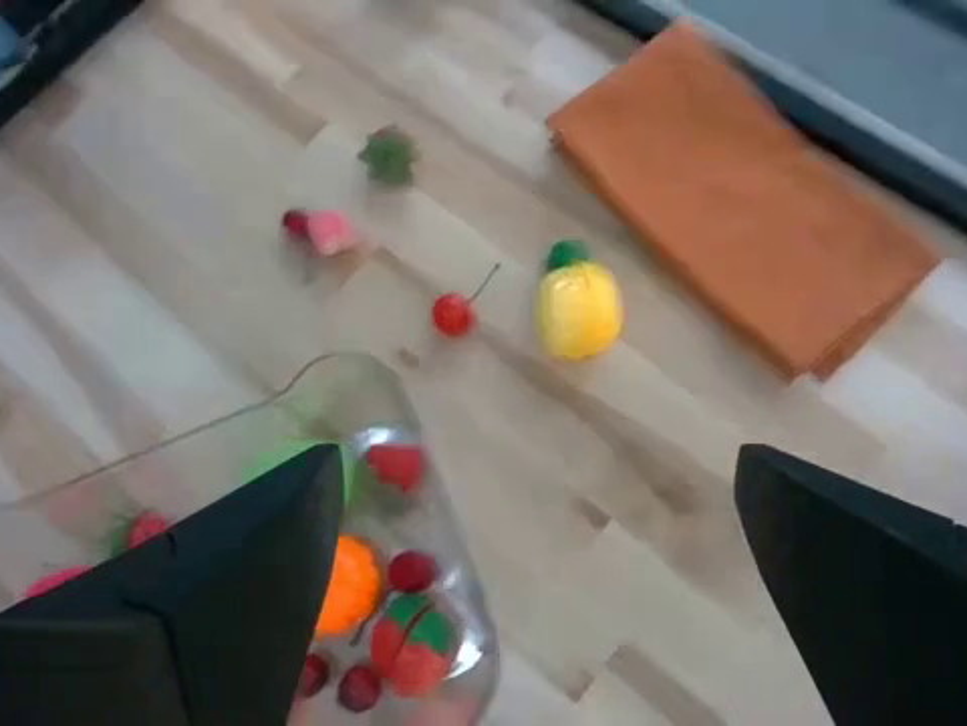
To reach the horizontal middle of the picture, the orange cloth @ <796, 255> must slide left.
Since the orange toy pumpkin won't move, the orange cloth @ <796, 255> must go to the left in the image to meet it.
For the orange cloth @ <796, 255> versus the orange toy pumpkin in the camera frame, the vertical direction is up.
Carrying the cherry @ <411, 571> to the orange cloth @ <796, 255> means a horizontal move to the right in the frame.
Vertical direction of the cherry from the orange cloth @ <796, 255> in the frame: down
